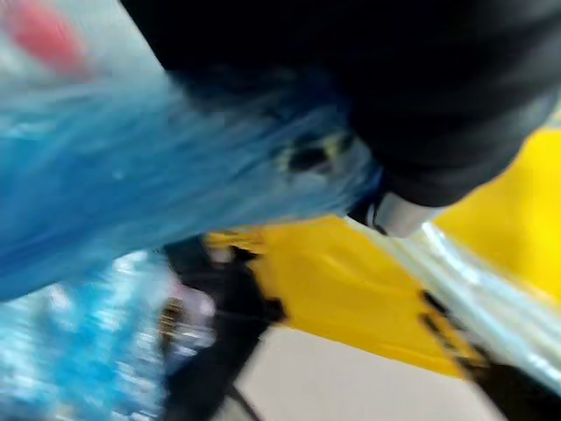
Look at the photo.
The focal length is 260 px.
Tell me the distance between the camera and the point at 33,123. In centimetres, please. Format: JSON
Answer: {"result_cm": 6.8}
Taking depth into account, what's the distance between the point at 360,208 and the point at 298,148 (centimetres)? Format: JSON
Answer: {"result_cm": 3.5}
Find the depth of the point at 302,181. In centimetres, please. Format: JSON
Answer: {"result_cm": 10.5}
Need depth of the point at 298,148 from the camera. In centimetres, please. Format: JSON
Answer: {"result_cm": 9.7}
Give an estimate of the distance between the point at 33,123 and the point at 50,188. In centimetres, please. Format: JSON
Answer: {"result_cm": 2.9}
